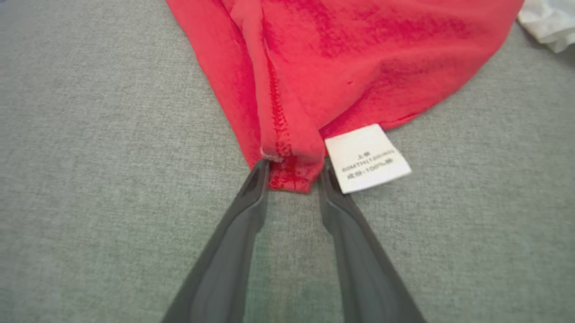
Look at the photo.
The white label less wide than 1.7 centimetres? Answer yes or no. No.
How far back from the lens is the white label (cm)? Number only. 9.4
